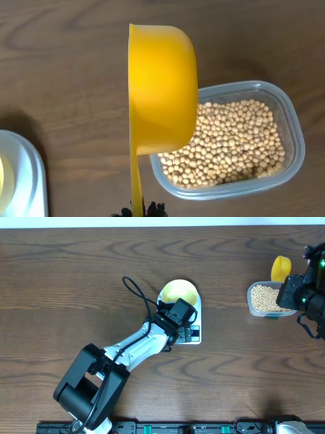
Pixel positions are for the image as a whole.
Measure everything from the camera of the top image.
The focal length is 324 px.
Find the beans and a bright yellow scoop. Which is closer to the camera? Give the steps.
Beans: pixel (235, 141), depth: about 37.3 cm
Bright yellow scoop: pixel (164, 87), depth: about 10.6 cm
Compare the depths: 10.6 < 37.3
Closer to the camera: bright yellow scoop
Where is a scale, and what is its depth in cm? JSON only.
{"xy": [31, 207], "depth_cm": 41.4}
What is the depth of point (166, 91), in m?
0.106
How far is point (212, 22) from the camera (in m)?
0.470
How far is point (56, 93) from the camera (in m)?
0.482
